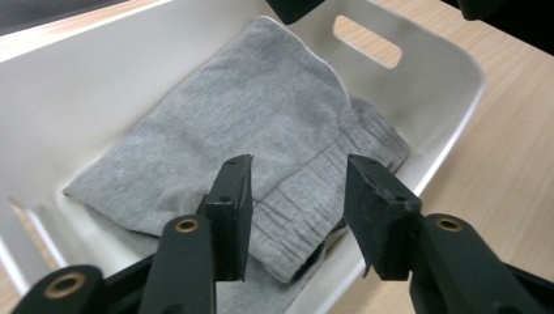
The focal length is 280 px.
The z-distance from the camera to pixel (501, 223) is 239 millimeters.
From the viewpoint of this photo, pixel (41, 242) is 176 millimeters away.
Depth-wise, of pixel (218, 229) and pixel (480, 29), the nearer is pixel (218, 229).
The direct distance between pixel (495, 206) and pixel (218, 229) works out to 273 millimeters.
From where the picture was taken, pixel (375, 267) is about 79 millimeters away.
